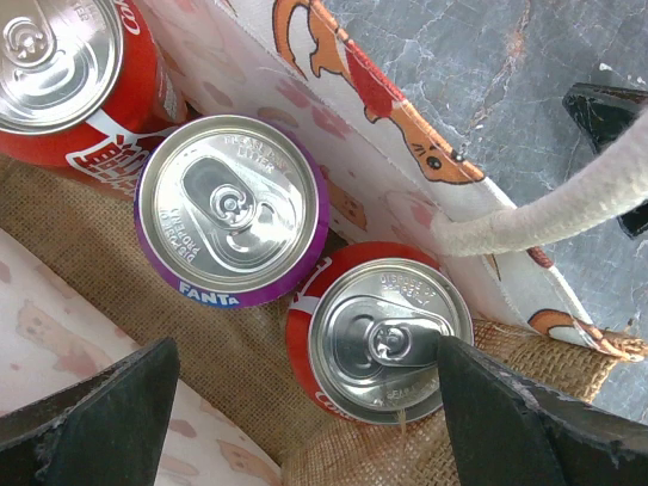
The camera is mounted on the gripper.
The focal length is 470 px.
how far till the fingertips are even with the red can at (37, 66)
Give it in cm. Still 5.4 centimeters.
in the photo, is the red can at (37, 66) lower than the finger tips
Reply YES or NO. NO.
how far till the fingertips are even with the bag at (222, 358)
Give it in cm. Still 5.1 centimeters.
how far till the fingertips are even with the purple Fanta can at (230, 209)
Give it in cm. Still 2.7 centimeters.
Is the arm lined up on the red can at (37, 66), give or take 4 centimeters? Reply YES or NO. NO.
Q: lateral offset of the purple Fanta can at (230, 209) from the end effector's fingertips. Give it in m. It's 0.022 meters left.
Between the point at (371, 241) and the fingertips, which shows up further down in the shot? In the shot, the fingertips appear further down.
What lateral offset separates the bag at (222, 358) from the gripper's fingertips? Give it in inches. Looks like 1.8 inches left.
